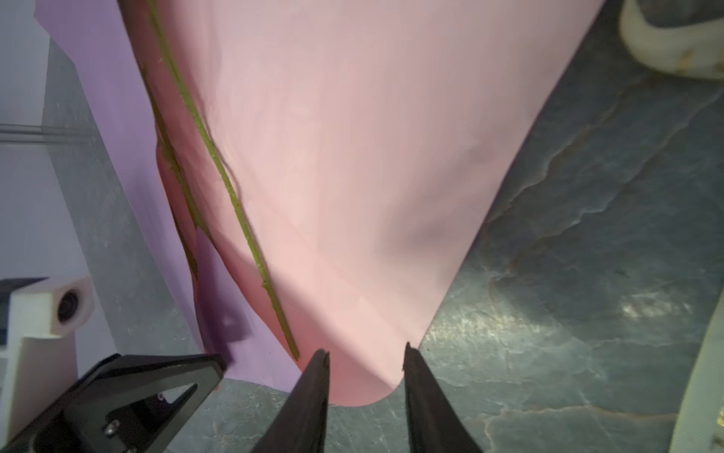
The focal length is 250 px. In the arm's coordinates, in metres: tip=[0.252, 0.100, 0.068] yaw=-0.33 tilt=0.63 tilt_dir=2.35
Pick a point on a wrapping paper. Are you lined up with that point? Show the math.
Wrapping paper: pixel (370, 107)
Where the gripper would land if lowered vertically: (418, 296)
Error right in the picture ≈ -0.028 m
Error up in the picture ≈ 0.095 m
Picture right, in the arm's axes = (cos(yaw), sin(yaw)) = (cos(-0.33), sin(-0.33)) = (0.946, -0.324)
Picture up, in the arm's axes = (-sin(yaw), cos(yaw)) = (0.324, 0.946)
Move = error right × picture right + error up × picture up = -0.028 × (0.946, -0.324) + 0.095 × (0.324, 0.946) = (0.004, 0.099) m
Goal = tip + move = (0.252, 0.100) + (0.004, 0.099) = (0.256, 0.199) m
Length of the move = √(0.004² + 0.099²) = 0.099 m
Lined up (within 0.02 m)? 0.099 ≥ 0.02, so no
